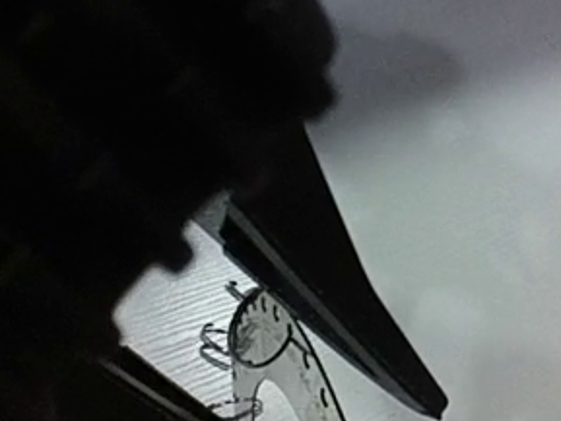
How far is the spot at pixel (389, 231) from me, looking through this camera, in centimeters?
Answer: approx. 50.6 cm
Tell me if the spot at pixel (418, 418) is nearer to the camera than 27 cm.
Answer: no
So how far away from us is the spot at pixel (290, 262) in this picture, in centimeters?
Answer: approx. 11.6 cm
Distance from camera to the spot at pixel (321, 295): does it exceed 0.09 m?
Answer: yes
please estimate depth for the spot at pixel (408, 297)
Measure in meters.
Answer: approx. 0.474 m
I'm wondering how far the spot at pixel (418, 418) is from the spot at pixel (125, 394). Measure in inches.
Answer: approx. 14.0 in
